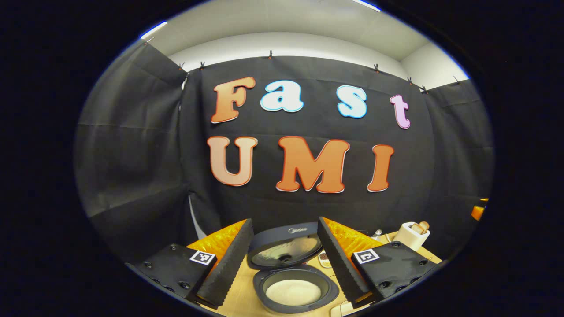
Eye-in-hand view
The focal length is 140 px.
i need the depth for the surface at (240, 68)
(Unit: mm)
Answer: 737 millimetres.
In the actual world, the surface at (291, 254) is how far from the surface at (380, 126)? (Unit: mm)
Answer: 873 millimetres.
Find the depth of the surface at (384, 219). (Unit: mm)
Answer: 694 millimetres.
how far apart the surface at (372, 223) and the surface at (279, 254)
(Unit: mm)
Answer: 747 millimetres.
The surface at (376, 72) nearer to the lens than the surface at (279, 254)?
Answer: No.
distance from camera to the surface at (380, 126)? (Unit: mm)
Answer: 690 millimetres.
